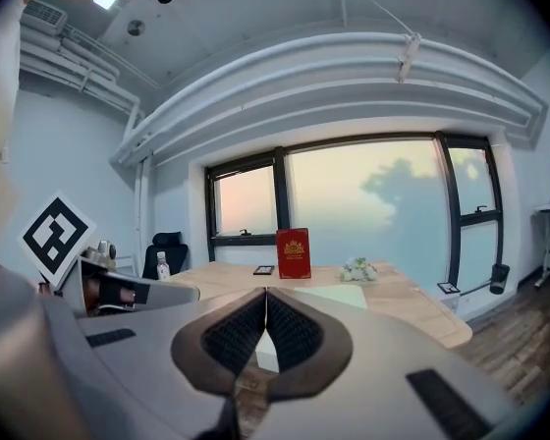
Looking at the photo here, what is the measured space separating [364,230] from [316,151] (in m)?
0.876

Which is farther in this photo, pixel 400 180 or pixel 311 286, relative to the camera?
pixel 400 180

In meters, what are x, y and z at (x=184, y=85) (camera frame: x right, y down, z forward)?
(-1.141, -1.714, 1.274)

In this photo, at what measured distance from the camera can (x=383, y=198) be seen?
1.197 metres

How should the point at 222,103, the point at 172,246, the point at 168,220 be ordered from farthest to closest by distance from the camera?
the point at 168,220, the point at 172,246, the point at 222,103

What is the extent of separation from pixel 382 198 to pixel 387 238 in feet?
1.178

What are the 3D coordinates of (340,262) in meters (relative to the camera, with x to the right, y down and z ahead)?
(0.606, 0.398, 1.305)

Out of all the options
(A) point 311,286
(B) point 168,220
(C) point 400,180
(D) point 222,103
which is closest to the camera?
(A) point 311,286

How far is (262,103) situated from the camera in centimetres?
102.2

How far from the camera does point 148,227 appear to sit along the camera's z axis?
143.4 centimetres

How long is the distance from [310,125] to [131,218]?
92.20 inches

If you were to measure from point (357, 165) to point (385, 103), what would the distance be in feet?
1.971

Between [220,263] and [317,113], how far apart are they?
4.911 ft

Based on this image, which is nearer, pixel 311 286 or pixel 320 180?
pixel 311 286

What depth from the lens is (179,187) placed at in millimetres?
1429

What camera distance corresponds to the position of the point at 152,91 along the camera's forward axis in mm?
1330

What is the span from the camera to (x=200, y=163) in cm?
149.6

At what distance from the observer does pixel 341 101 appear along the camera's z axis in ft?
3.130

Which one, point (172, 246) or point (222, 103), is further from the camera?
point (172, 246)

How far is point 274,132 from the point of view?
1129 millimetres

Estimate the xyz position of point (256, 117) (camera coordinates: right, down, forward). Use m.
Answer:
(-0.154, -0.925, 1.156)

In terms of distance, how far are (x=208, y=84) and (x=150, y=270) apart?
5.633 feet

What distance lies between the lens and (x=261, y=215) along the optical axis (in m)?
1.509
